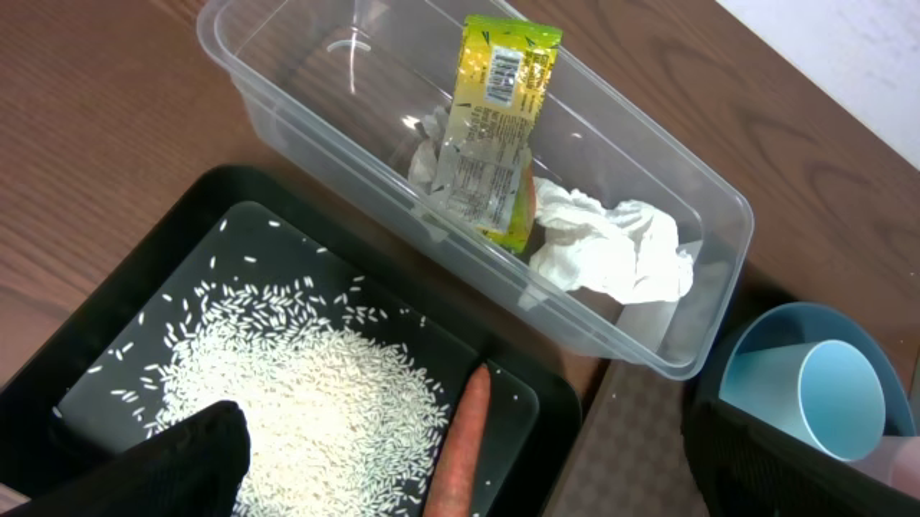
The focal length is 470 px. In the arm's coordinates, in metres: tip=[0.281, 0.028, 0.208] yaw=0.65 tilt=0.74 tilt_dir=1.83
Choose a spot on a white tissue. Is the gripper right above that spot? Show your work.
White tissue: at (608, 252)
Going straight down, the gripper lands at: (351, 381)
Gap right in the picture ≈ 0.154 m
Gap up in the picture ≈ 0.084 m
Picture right, in the arm's axes = (cos(yaw), sin(yaw)) = (cos(0.65), sin(0.65)) = (0.796, 0.605)
Picture up, in the arm's axes = (-sin(yaw), cos(yaw)) = (-0.605, 0.796)
Move = gap right × picture right + gap up × picture up = 0.154 × (0.796, 0.605) + 0.084 × (-0.605, 0.796) = (0.072, 0.160) m
Goal = tip + move = (0.281, 0.028) + (0.072, 0.160) = (0.353, 0.188) m
Length of the move = √(0.072² + 0.160²) = 0.175 m
Lined up (within 0.02 m)? 0.175 ≥ 0.02, so no
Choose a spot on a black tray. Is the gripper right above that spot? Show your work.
Black tray: at (52, 447)
Going straight down, the gripper lands at: (351, 381)
Gap right in the picture ≈ -0.152 m
Gap up in the picture ≈ -0.033 m
Picture right, in the arm's axes = (cos(yaw), sin(yaw)) = (cos(0.65), sin(0.65)) = (0.796, 0.605)
Picture up, in the arm's axes = (-sin(yaw), cos(yaw)) = (-0.605, 0.796)
Move = gap right × picture right + gap up × picture up = -0.152 × (0.796, 0.605) + (-0.033) × (-0.605, 0.796) = (-0.101, -0.118) m
Goal = tip + move = (0.281, 0.028) + (-0.101, -0.118) = (0.180, -0.090) m
Length of the move = √((-0.101)² + (-0.118)²) = 0.155 m
Lined up (within 0.02 m)? 0.155 ≥ 0.02, so no
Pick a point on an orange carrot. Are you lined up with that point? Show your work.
Orange carrot: at (462, 471)
Going straight down, the gripper lands at: (351, 381)
Gap right in the picture ≈ 0.066 m
Gap up in the picture ≈ -0.053 m
Picture right, in the arm's axes = (cos(yaw), sin(yaw)) = (cos(0.65), sin(0.65)) = (0.796, 0.605)
Picture up, in the arm's axes = (-sin(yaw), cos(yaw)) = (-0.605, 0.796)
Move = gap right × picture right + gap up × picture up = 0.066 × (0.796, 0.605) + (-0.053) × (-0.605, 0.796) = (0.085, -0.002) m
Goal = tip + move = (0.281, 0.028) + (0.085, -0.002) = (0.366, 0.026) m
Length of the move = √(0.085² + (-0.002)²) = 0.085 m
Lined up (within 0.02 m)? 0.085 ≥ 0.02, so no
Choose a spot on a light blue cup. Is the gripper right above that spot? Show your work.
Light blue cup: at (799, 374)
Going straight down, the gripper lands at: (351, 381)
Gap right in the picture ≈ 0.270 m
Gap up in the picture ≈ 0.005 m
Picture right, in the arm's axes = (cos(yaw), sin(yaw)) = (cos(0.65), sin(0.65)) = (0.796, 0.605)
Picture up, in the arm's axes = (-sin(yaw), cos(yaw)) = (-0.605, 0.796)
Move = gap right × picture right + gap up × picture up = 0.270 × (0.796, 0.605) + 0.005 × (-0.605, 0.796) = (0.212, 0.167) m
Goal = tip + move = (0.281, 0.028) + (0.212, 0.167) = (0.493, 0.195) m
Length of the move = √(0.212² + 0.167²) = 0.270 m
Lined up (within 0.02 m)? 0.270 ≥ 0.02, so no
